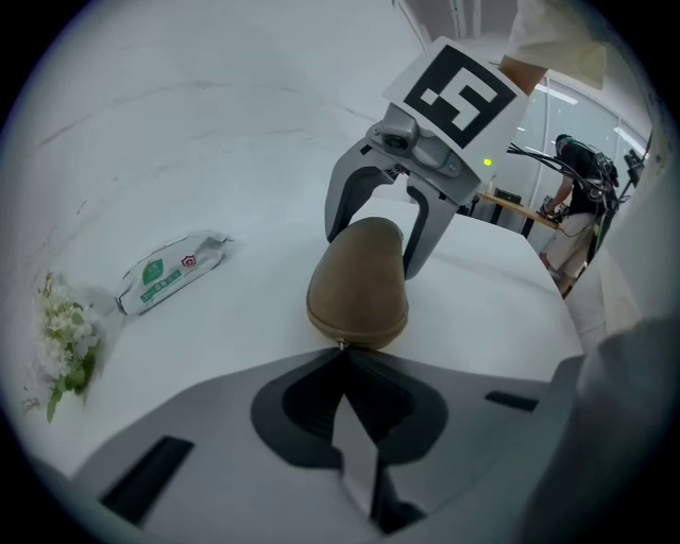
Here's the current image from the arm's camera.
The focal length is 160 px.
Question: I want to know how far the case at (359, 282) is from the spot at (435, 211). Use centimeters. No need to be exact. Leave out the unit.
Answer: 9

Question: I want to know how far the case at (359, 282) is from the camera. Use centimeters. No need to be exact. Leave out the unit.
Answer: 11

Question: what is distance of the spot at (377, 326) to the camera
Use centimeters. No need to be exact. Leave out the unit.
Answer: 10

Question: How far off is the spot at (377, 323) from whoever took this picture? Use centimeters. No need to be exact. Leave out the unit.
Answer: 10

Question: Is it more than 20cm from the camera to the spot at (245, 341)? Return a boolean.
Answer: False

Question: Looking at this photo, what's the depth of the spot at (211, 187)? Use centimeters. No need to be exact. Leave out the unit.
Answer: 22

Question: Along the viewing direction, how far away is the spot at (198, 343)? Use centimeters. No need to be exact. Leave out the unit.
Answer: 11

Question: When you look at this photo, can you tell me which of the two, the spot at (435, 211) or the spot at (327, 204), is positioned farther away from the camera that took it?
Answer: spot at (327, 204)

